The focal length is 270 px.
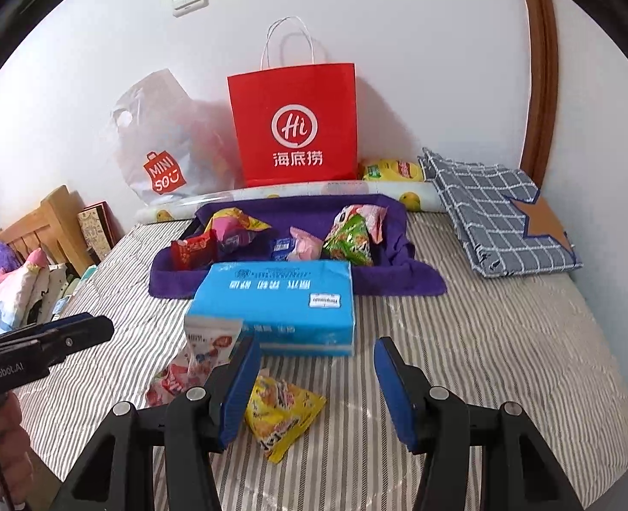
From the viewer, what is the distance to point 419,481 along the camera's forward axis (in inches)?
5.39

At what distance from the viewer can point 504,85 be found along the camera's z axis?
399mm

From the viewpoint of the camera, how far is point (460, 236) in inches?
14.16

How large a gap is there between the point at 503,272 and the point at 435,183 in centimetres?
23.0

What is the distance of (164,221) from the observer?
1.666ft

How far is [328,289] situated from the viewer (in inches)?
9.31

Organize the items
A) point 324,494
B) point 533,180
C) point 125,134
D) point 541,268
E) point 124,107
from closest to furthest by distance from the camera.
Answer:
point 324,494, point 541,268, point 124,107, point 125,134, point 533,180

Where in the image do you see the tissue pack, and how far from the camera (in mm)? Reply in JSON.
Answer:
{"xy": [278, 303], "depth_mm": 227}

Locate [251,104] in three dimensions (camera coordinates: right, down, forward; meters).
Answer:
(-0.114, -0.277, 0.420)

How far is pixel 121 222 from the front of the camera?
2.404ft

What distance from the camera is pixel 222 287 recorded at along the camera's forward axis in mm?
248

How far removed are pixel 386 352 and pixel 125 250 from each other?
1.798ft

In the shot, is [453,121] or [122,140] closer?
[122,140]

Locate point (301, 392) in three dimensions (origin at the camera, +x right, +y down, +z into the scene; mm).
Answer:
(-10, 103, 181)

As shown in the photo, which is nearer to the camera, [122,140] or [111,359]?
[111,359]

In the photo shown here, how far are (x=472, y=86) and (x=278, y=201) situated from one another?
508 mm

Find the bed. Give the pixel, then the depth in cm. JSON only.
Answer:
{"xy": [493, 364], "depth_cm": 21.2}

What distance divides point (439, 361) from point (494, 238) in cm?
22.6

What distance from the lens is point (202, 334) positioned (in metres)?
0.155
